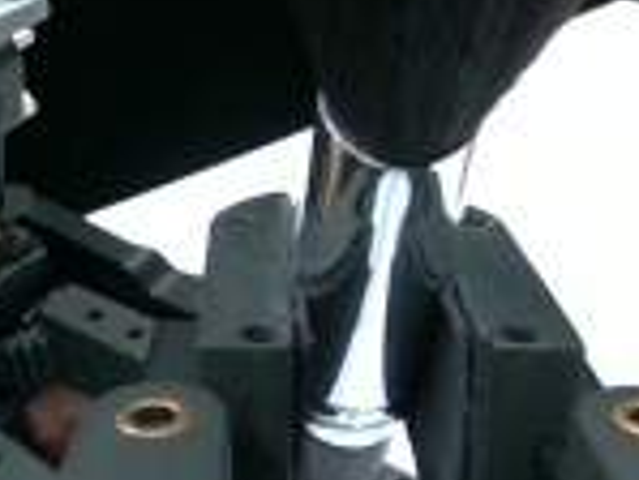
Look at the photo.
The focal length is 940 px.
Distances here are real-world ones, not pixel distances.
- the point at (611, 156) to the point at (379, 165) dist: 36 centimetres
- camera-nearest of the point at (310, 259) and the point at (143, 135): the point at (310, 259)
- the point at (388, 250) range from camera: 9 centimetres
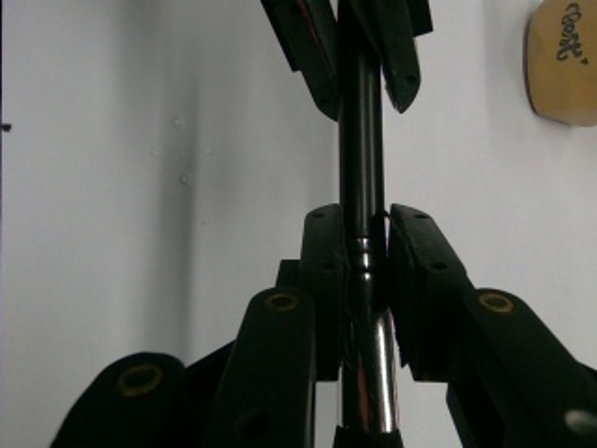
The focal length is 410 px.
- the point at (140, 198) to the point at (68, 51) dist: 6 centimetres
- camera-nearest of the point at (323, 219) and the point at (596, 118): the point at (323, 219)
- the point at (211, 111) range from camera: 17 centimetres
